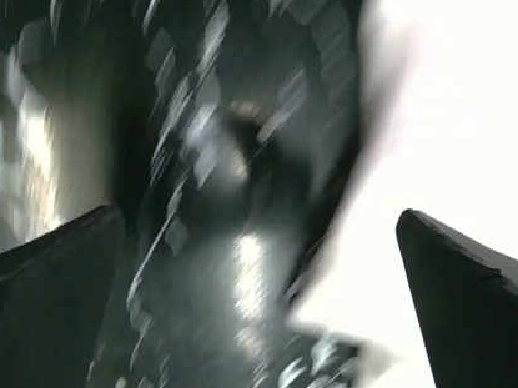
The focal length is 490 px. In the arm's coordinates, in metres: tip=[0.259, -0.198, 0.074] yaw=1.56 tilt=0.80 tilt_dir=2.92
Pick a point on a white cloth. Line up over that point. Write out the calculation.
White cloth: pixel (511, 23)
Spot straight below the gripper: (228, 190)
Offset right in the image: about 0.125 m
Offset up in the image: about 0.076 m
Image right, in the arm's axes = (cos(yaw), sin(yaw)) = (cos(1.56), sin(1.56)) = (0.011, 1.000)
Image up, in the arm's axes = (-sin(yaw), cos(yaw)) = (-1.000, 0.011)
Move = offset right * image right + offset up * image up = 0.125 * (0.011, 1.000) + 0.076 * (-1.000, 0.011) = (-0.075, 0.126) m
New position = tip + move = (0.259, -0.198) + (-0.075, 0.126) = (0.184, -0.072) m
Distance to move = sqrt((-0.075)^2 + 0.126^2) = 0.147 m
Lined up to begin with (within 0.02 m)? 0.147 >= 0.02, so no
